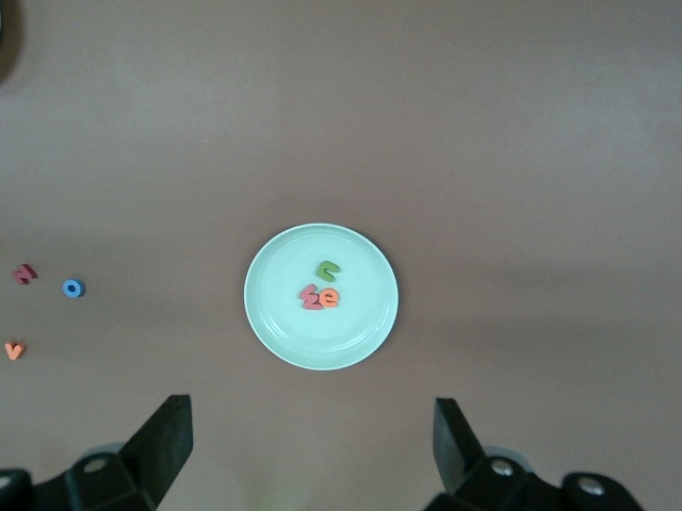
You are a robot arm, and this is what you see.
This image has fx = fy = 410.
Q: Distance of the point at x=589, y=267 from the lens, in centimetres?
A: 53.0 cm
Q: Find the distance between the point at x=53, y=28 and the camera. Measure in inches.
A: 19.6 in
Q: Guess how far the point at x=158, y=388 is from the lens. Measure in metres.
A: 0.598 m
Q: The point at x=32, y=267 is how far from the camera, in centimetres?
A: 56.6 cm
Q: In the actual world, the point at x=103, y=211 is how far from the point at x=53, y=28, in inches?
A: 8.9 in
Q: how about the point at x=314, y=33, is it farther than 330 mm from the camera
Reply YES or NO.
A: YES
